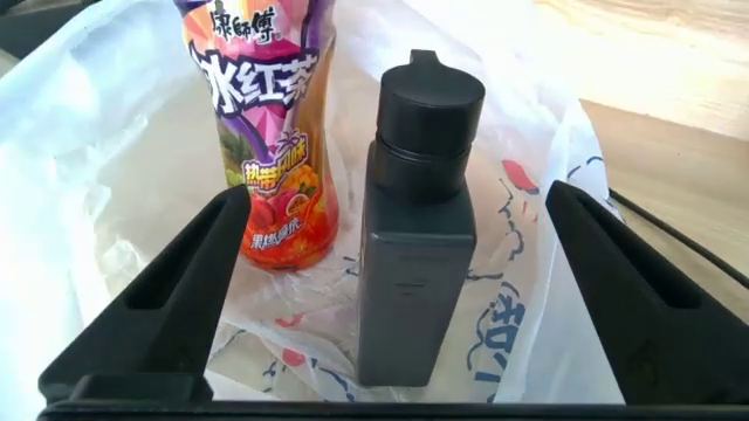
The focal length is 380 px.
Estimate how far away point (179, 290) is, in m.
0.08
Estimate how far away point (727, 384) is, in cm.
6.0
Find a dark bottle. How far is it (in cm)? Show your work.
Location: (417, 223)
Opposite edges: (363, 216), (474, 223)
Size in the image = √((474 − 363)² + (223 − 216)²) = 111 px
Actual size ≈ 3.3 cm
Depth = focal length × actual size / size in the image = 380 × 3.3 / 111 = 11.3 cm
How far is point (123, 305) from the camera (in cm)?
7.3
